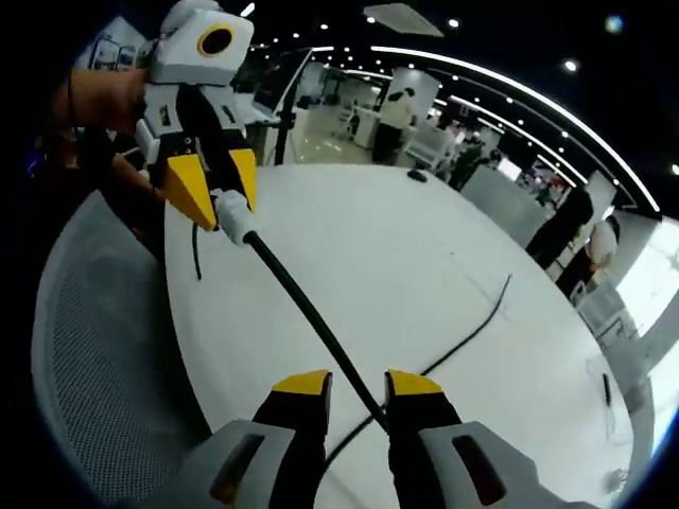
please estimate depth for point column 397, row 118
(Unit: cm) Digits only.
289.7

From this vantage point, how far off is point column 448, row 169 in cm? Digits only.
293.9

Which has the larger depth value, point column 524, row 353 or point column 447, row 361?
point column 524, row 353

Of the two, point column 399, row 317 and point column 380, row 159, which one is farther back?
point column 380, row 159

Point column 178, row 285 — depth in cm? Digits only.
26.0

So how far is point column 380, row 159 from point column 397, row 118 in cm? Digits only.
81.2

